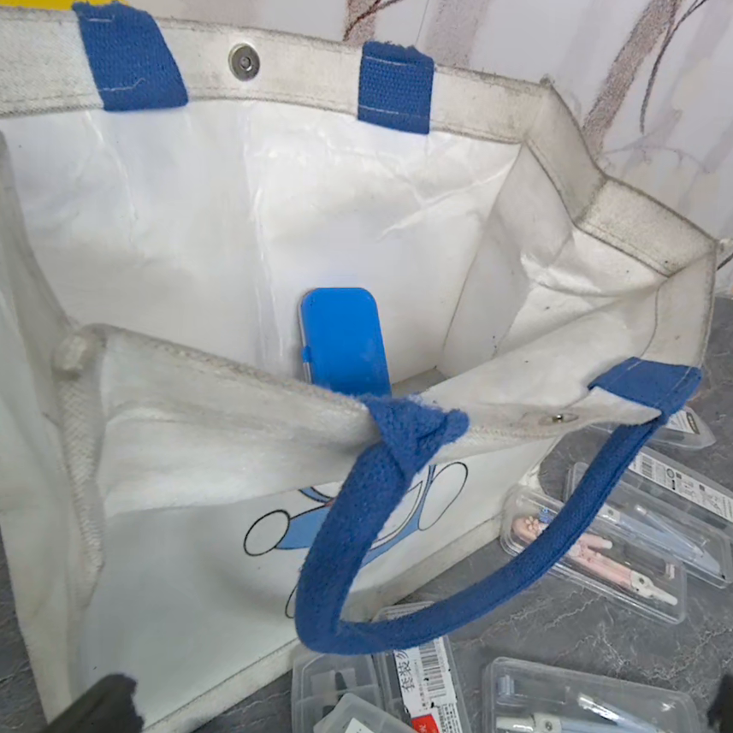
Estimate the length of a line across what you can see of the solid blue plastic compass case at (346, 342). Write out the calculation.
Actual span ≈ 4.7 cm
Edge pixels: (304, 345), (382, 340)
Span in the image = √((382 − 304)² + (345 − 340)²) = 78 px
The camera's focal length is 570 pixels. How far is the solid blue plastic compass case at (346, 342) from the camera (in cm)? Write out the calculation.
Depth = focal length × actual span ÷ span in the image = 570 × 4.7 ÷ 78 = 34.3 cm
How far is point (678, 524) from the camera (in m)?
0.44
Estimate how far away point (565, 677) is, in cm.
33.7
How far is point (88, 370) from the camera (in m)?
0.10
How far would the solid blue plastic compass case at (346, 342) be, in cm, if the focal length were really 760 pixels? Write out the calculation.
Depth = focal length × actual span ÷ span in the image = 760 × 4.7 ÷ 78 = 45.8 cm
